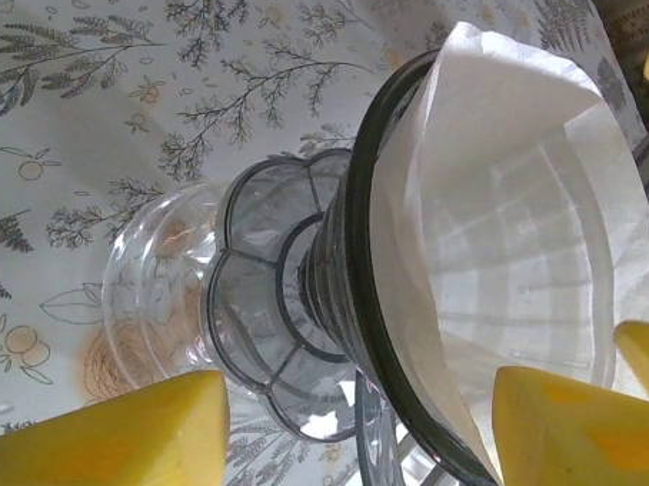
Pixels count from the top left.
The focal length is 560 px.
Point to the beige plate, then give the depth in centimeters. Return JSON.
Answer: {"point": null, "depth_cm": null}
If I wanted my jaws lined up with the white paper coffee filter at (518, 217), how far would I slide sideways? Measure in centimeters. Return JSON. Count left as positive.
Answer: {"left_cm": -4.9}
